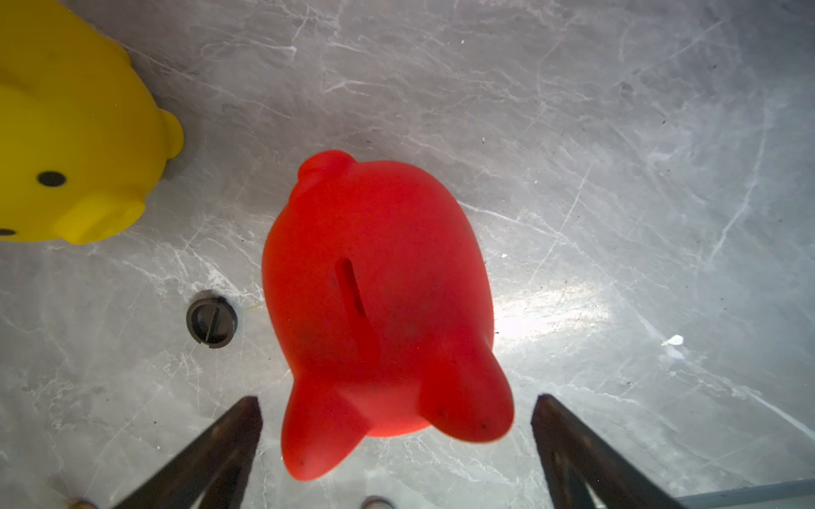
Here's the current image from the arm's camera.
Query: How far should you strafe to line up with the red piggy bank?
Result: left: 7 millimeters
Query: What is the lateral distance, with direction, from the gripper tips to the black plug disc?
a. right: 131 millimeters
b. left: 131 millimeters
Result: b
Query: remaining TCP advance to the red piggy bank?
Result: 16 millimeters
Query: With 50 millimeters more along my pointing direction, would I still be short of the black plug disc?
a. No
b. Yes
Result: b
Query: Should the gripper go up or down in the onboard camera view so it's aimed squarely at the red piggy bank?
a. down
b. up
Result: b
